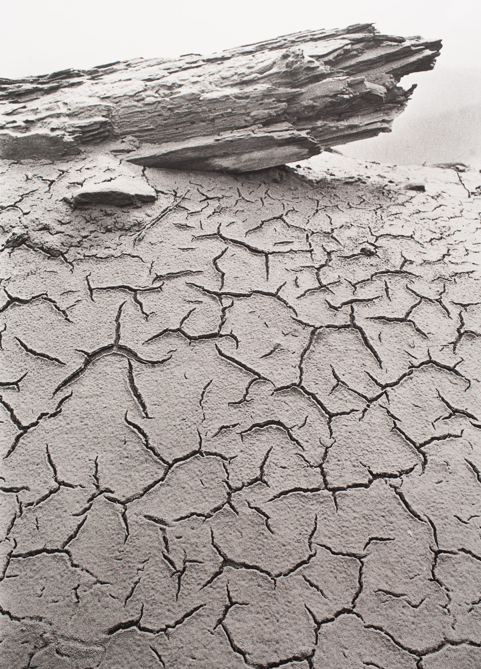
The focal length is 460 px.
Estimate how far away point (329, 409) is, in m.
0.88
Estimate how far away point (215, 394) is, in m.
0.88
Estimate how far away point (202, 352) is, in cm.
93.6
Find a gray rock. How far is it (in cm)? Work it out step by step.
Position in the image: (116, 192)
Edge pixels: (73, 195), (154, 190)
Span in the image = sqrt((154 - 73)^2 + (195 - 190)^2) = 81 px
Actual span: about 20.0 cm
Depth = focal length * actual span / span in the image = 460 * 20.0 / 81 = 113.6 cm
